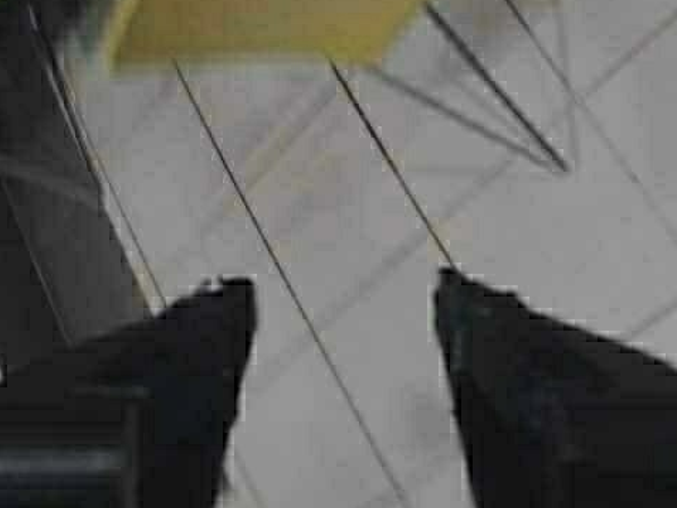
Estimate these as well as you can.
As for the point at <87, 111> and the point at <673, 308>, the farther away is the point at <87, 111>.
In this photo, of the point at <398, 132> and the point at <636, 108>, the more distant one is the point at <398, 132>.
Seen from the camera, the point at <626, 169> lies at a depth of 1.19 m.
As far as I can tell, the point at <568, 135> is 1.24 m from the camera.
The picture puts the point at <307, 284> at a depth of 1.55 m.
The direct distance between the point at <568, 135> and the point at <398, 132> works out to 0.29 m.
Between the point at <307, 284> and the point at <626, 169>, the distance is 0.59 m.
